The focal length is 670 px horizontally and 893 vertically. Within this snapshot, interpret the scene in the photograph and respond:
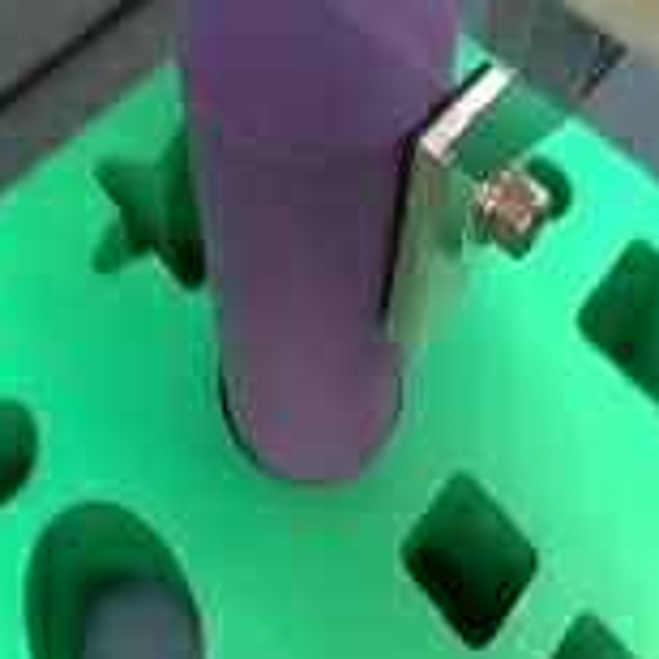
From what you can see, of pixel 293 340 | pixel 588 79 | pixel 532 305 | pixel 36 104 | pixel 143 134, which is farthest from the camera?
pixel 36 104

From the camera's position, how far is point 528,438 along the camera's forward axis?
0.610 feet

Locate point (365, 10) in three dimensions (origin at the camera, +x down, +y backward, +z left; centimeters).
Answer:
(-4.2, -11.8, -0.6)

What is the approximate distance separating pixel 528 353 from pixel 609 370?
0.023m

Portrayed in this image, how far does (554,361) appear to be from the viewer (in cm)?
19.7

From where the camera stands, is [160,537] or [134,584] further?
[134,584]

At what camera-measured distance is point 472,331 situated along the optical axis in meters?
0.200

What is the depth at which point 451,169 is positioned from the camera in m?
0.104

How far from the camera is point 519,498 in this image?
0.178 m

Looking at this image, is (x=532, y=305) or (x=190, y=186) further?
(x=190, y=186)

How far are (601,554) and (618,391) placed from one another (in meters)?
0.038

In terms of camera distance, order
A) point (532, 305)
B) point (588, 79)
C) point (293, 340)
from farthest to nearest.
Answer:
point (532, 305)
point (293, 340)
point (588, 79)

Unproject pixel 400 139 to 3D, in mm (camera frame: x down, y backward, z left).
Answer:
(-22, -105, -11)

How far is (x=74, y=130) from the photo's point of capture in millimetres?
298

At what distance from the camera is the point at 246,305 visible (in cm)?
13.1

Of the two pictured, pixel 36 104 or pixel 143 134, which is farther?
pixel 36 104

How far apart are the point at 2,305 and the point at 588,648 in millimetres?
182

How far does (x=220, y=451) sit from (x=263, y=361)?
0.048 metres

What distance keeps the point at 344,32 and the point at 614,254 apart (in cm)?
13.2

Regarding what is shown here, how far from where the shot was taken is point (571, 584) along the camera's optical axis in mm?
169

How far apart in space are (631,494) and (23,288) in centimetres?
18.1

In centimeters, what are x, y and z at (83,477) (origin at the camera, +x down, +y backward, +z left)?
(3.0, -17.7, 6.7)

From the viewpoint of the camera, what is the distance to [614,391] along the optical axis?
0.633 feet
